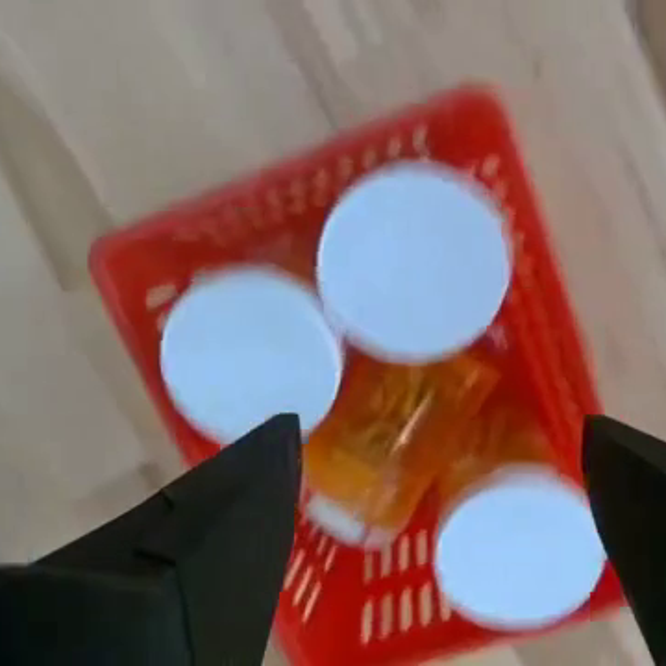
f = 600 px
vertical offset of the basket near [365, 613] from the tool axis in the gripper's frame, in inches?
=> Down: 4.1 in
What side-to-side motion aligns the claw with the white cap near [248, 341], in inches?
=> Left: 1.8 in
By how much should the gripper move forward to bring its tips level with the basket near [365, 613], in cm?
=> Approx. 6.2 cm
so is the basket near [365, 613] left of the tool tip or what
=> Yes
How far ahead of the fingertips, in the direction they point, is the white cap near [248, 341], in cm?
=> Approx. 4.0 cm
